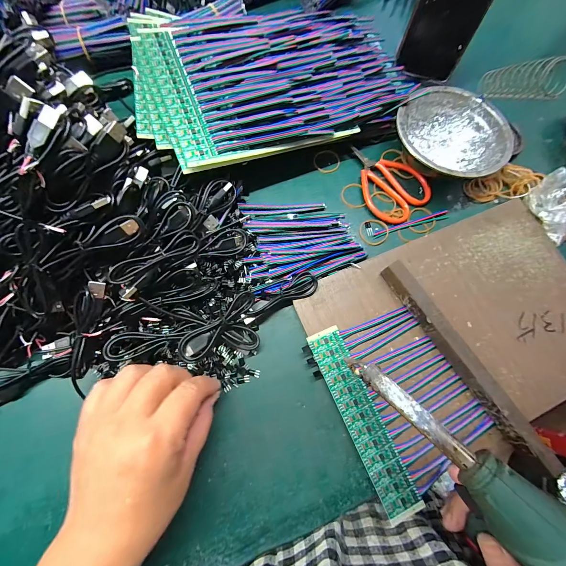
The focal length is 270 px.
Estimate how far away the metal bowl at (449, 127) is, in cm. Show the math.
Edges: (397, 133), (515, 133)
True span ≈ 14.0 cm
Span in the image = 515 - 397 = 118 px
Depth = focal length * true span / span in the image = 270 * 14.0 / 118 = 32.0 cm
